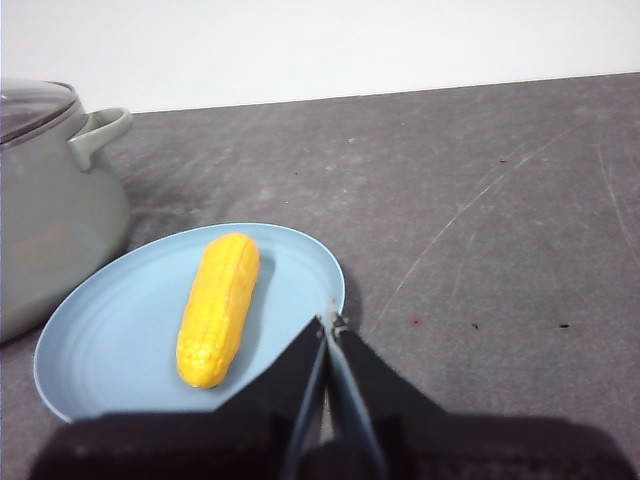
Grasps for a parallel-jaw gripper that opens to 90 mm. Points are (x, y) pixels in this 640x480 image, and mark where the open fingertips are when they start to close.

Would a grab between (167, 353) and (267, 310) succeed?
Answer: Yes

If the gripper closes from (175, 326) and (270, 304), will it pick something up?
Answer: Yes

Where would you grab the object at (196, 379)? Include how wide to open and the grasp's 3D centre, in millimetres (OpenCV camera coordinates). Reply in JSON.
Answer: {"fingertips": [[170, 321], [276, 308]], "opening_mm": 72, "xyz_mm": [-71, 52, 307]}

